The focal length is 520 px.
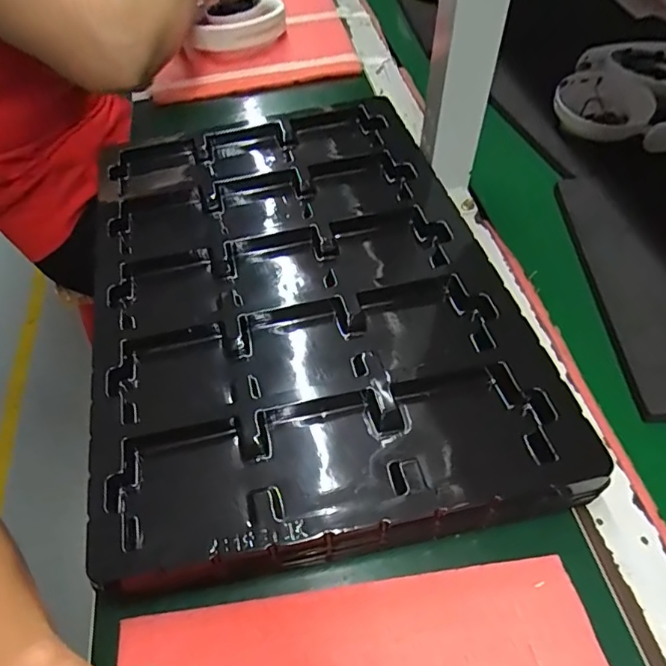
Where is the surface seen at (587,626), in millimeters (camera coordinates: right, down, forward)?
(133, 158, 273)

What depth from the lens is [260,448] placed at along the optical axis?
0.324 metres

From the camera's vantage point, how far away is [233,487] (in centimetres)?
31.0

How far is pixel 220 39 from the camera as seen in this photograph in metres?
0.708

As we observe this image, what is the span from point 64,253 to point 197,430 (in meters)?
0.599

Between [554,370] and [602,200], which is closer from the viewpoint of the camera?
[554,370]

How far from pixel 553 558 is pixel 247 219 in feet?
1.286

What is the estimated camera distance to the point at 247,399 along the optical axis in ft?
1.105

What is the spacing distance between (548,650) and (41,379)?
3.314 feet

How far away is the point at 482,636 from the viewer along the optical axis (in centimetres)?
26.6

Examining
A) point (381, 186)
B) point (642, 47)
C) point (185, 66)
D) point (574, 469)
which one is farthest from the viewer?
point (185, 66)

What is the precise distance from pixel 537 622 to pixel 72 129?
870mm

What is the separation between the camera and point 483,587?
286 millimetres

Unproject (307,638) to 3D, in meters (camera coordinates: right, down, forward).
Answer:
(-0.015, 0.167, 0.262)

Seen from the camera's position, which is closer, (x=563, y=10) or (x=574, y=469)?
(x=574, y=469)

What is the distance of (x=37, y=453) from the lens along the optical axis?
0.993 m

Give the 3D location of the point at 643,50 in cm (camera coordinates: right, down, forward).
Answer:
(31.0, -27.9, 62.1)

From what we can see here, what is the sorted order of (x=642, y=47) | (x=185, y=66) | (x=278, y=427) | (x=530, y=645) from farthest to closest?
(x=185, y=66) > (x=642, y=47) > (x=278, y=427) > (x=530, y=645)

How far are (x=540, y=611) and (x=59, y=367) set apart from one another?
0.968 meters

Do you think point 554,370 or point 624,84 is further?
point 624,84

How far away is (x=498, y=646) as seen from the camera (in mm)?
264

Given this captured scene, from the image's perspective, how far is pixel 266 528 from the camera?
279 mm

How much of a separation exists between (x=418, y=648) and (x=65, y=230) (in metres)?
0.742
